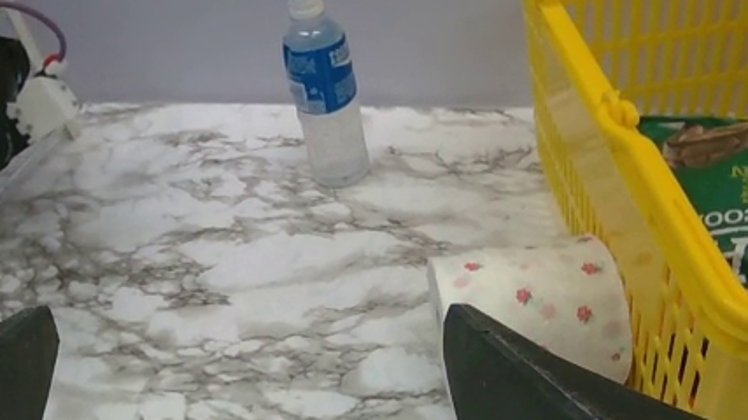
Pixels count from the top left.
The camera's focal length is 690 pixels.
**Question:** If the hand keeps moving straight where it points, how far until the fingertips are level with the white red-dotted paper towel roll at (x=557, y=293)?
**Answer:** ~6.9 inches

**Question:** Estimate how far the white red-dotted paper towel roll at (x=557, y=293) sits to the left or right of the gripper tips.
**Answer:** Right 7.6 inches

